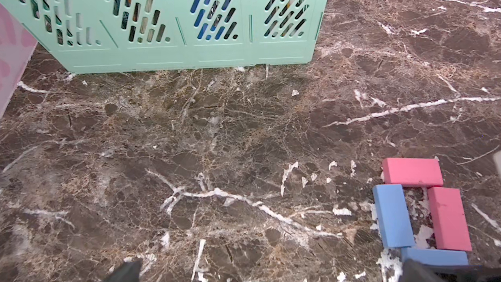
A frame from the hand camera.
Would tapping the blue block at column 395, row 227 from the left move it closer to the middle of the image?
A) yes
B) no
B)
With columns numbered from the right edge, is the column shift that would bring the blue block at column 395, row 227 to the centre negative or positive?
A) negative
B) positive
B)
